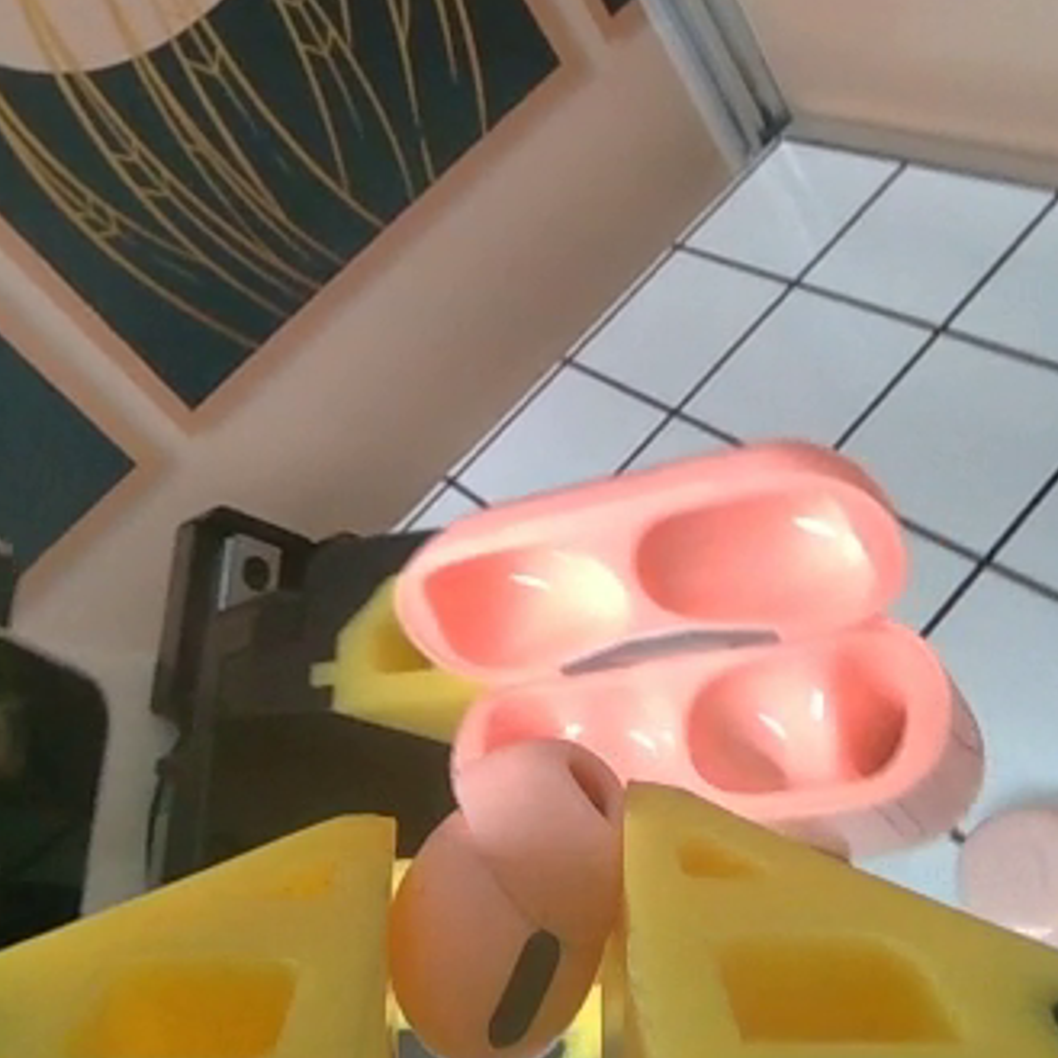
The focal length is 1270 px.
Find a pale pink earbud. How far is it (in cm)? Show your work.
Position in the image: (509, 911)
Edge pixels: (443, 1057), (576, 746)
Span in pixels = √((576 - 443)² + (1057 - 746)²) = 338 px
Physical span ≈ 2.2 cm
Distance from the camera = focal length · physical span / span in pixels = 1270 · 2.2 / 338 = 8.3 cm
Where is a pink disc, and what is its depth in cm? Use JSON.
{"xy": [1030, 869], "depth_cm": 41.1}
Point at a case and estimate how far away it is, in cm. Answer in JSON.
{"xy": [702, 651], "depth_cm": 14.5}
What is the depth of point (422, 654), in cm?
16.6
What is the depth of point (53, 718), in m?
0.156
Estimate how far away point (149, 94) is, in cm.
66.2
